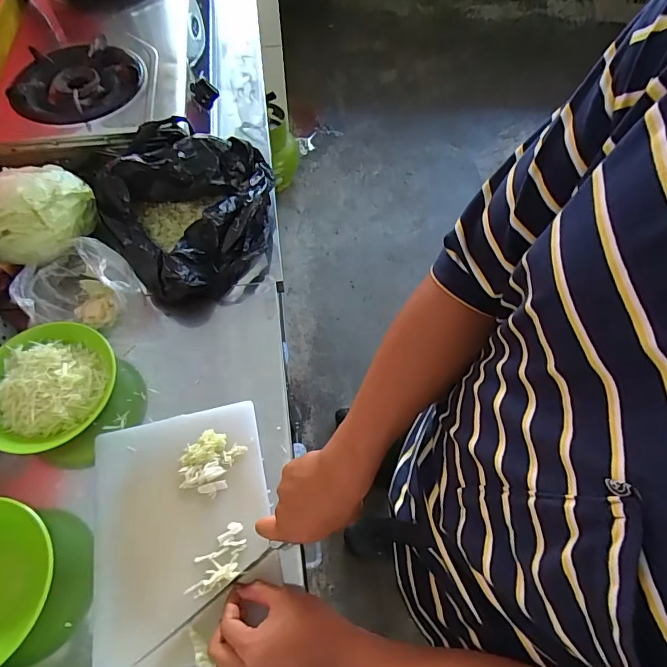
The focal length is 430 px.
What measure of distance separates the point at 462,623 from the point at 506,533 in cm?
18.0

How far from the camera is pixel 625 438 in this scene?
0.208 meters

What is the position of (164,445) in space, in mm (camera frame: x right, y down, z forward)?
(-220, 145, 559)

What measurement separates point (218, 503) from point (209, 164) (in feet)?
1.614

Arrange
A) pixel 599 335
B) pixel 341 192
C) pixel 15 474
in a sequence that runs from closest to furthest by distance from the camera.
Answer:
pixel 599 335 → pixel 15 474 → pixel 341 192

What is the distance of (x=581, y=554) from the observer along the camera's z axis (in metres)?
0.218

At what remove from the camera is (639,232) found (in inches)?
8.12

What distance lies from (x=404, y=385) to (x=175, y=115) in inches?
23.65

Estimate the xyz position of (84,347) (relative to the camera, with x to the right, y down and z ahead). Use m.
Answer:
(-0.341, 0.019, 0.587)

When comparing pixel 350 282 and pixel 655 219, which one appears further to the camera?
pixel 350 282

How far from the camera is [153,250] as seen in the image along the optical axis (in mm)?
635

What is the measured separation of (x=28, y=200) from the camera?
60.3 centimetres

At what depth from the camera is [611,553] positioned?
201mm

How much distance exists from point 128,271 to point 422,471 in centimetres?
48.2

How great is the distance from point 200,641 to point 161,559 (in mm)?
96

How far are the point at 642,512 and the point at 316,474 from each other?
0.947ft

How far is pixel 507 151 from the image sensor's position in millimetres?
1981

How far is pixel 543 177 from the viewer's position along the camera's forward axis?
300mm

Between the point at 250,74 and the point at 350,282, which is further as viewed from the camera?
the point at 350,282

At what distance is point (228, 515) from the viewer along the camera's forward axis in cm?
52.2

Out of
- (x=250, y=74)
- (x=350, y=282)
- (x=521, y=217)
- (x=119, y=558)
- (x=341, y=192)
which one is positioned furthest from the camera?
(x=341, y=192)

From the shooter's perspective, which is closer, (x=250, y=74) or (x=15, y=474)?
(x=15, y=474)

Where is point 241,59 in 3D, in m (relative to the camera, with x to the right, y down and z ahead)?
(-0.199, -0.596, 0.933)
